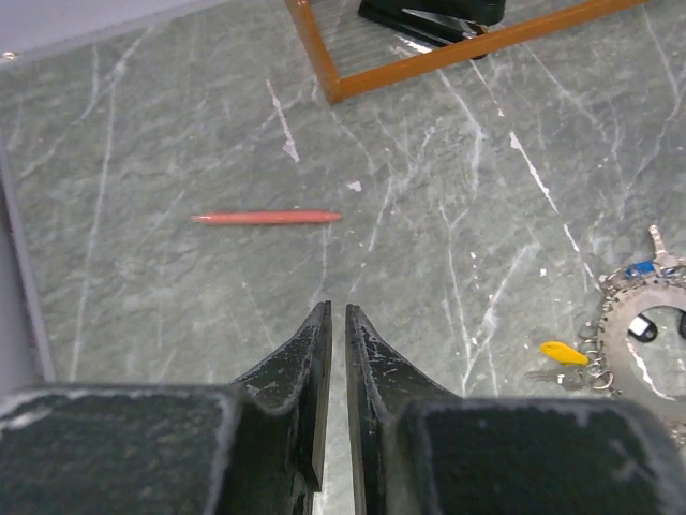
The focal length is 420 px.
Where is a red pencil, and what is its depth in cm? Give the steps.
Position in the image: (266, 218)
Edge pixels: (192, 217), (341, 217)
Span in pixels = 341 - 192 = 149 px
True span ≈ 14.8 cm
Depth = focal length × true span / span in pixels = 420 × 14.8 / 149 = 41.7 cm
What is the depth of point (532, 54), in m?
0.47
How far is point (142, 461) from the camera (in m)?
0.04
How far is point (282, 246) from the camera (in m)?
0.41
